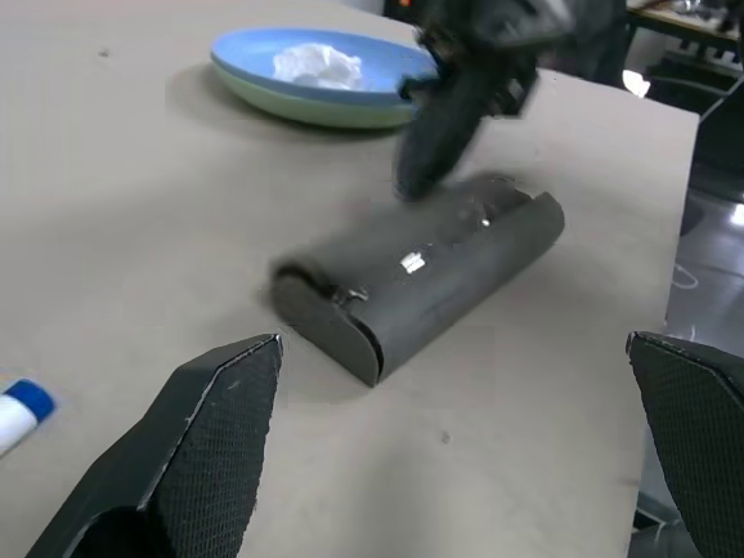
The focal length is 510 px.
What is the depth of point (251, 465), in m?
0.085
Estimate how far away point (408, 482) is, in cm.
16.0
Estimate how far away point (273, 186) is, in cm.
28.4
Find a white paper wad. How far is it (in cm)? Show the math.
Pixel: (313, 65)
Edges: (273, 60), (361, 70)
Size in pixels = sqrt((361 - 273)**2 + (70 - 60)**2) = 89 px
Real size ~ 6.2 cm
Distance from the camera = focal length * real size / size in pixels = 510 * 6.2 / 89 = 35.5 cm
